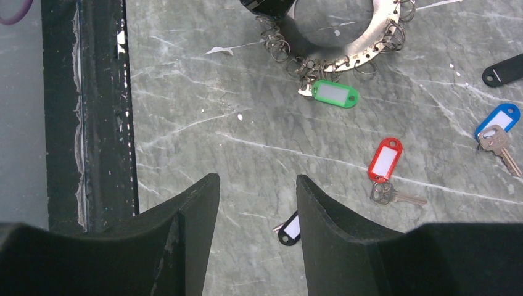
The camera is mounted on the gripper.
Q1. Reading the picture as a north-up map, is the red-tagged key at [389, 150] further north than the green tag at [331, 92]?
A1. No.

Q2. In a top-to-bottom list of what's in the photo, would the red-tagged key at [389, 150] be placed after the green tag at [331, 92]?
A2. Yes.

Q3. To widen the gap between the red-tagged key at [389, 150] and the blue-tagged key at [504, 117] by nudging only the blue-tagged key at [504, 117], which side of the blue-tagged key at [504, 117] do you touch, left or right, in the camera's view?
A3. Left.

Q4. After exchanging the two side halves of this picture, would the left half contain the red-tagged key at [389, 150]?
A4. Yes.

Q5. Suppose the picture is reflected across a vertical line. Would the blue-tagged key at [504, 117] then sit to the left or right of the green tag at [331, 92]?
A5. Left.

